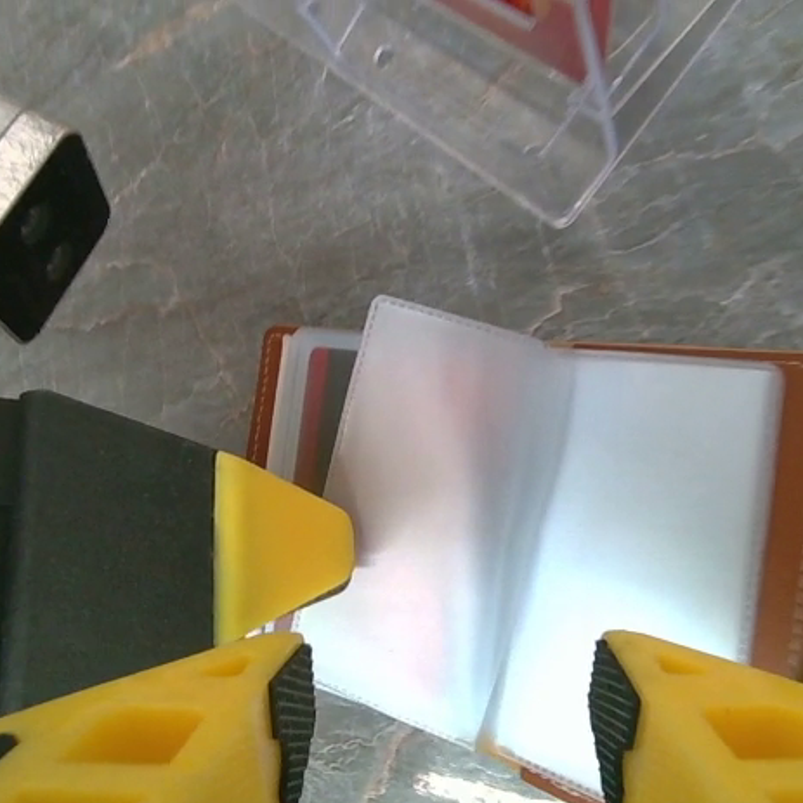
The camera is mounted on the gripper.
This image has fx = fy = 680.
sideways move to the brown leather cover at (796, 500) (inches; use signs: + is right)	+2.8
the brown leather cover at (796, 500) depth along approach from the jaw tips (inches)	1.9
